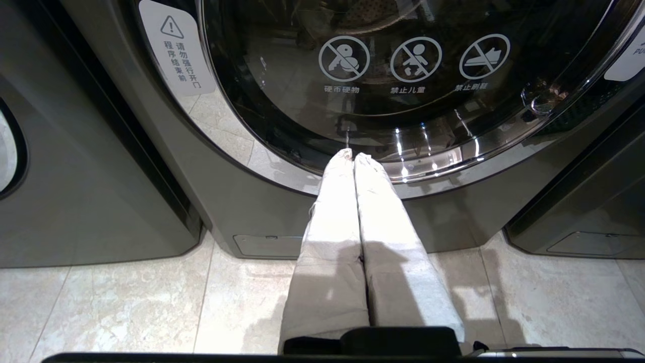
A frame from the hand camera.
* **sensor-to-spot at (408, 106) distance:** 39.8 cm
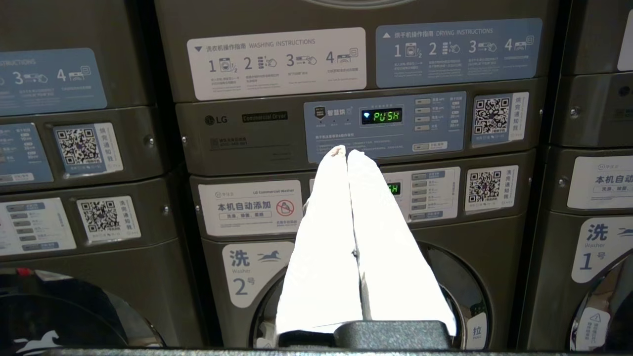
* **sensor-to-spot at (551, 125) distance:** 61.4 cm
